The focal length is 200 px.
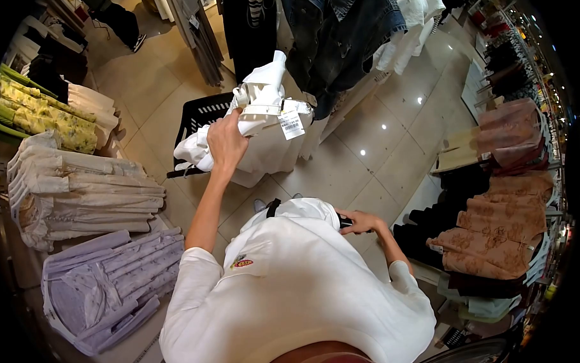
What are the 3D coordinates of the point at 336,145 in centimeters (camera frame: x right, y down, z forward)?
(36.4, -27.4, 147.9)

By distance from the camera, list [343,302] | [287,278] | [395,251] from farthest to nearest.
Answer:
[395,251], [287,278], [343,302]

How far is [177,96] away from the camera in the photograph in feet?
4.581

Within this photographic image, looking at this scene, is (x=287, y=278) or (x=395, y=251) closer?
(x=287, y=278)

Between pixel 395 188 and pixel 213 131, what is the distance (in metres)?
1.551

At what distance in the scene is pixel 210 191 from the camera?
0.376 meters

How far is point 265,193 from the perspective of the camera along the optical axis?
4.618 ft

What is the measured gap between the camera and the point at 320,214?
54.3cm

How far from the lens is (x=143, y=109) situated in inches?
53.03

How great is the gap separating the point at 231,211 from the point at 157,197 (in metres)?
0.552

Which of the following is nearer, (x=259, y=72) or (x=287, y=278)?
(x=287, y=278)

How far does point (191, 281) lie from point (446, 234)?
1.143 meters

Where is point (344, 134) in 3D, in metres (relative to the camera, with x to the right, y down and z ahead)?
(0.436, -0.367, 1.477)

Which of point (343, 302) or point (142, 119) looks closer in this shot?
point (343, 302)

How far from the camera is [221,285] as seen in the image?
0.267 meters

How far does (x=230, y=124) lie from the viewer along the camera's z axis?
1.190ft

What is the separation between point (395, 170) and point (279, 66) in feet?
4.725

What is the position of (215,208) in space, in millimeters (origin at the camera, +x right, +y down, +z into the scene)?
(-152, 55, 377)

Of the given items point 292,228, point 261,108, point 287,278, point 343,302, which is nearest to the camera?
point 343,302

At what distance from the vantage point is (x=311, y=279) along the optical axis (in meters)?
0.252

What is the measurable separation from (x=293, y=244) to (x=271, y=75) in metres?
0.369

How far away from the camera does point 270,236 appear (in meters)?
0.400

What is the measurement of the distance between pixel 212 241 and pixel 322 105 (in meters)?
0.513
